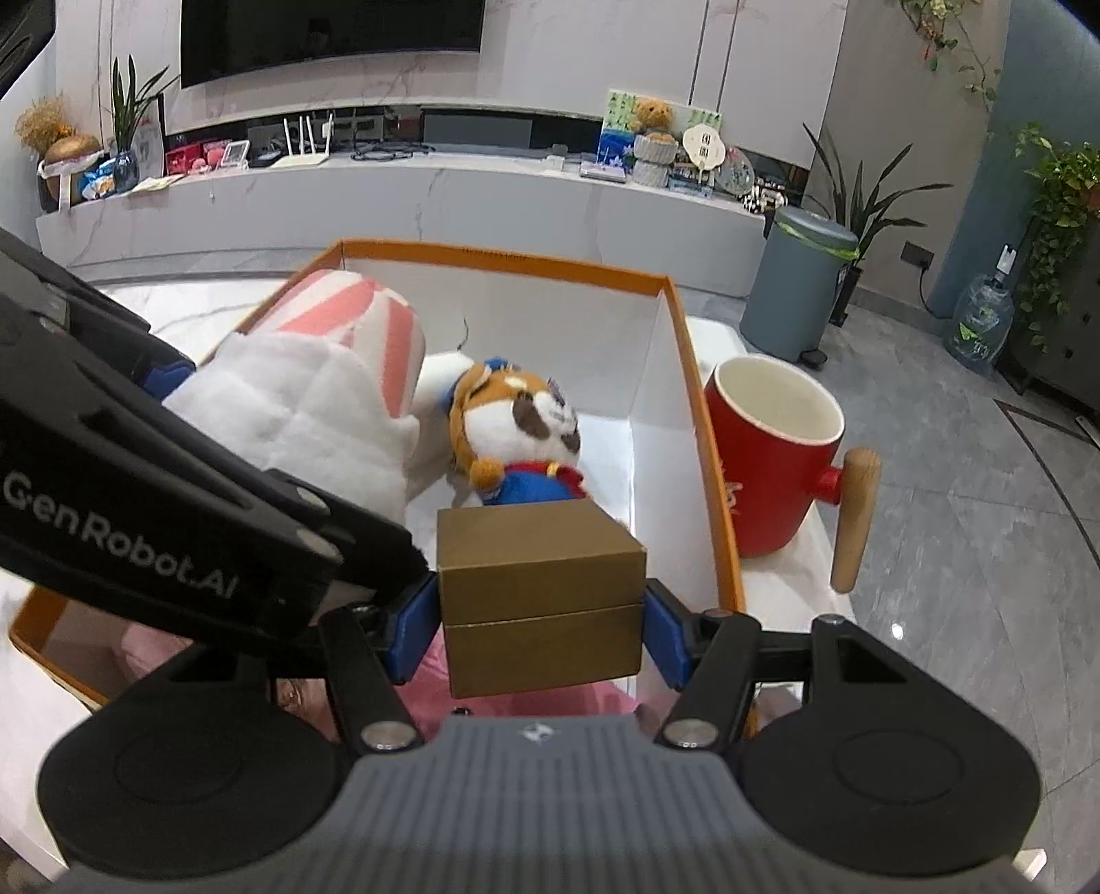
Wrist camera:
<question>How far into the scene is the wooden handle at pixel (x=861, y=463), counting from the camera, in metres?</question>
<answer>0.222 metres</answer>
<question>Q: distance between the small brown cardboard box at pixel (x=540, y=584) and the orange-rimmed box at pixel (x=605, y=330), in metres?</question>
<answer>0.233 metres</answer>
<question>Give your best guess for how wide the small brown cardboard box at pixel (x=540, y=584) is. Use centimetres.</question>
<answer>4.6 centimetres</answer>
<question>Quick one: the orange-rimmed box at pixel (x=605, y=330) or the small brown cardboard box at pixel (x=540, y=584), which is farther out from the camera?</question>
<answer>The orange-rimmed box</answer>
